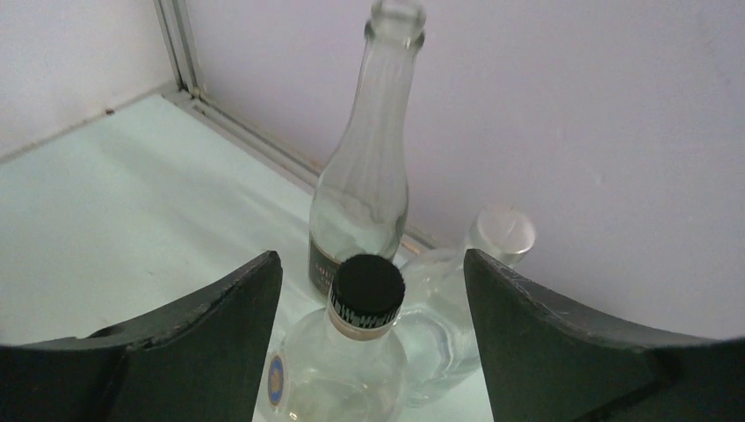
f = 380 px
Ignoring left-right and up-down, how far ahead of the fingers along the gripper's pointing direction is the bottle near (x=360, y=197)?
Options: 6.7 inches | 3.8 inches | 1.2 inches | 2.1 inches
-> 3.8 inches
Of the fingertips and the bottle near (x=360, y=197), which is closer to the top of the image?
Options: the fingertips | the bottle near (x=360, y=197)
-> the bottle near (x=360, y=197)
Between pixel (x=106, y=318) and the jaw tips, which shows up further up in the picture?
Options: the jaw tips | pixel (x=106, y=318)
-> the jaw tips
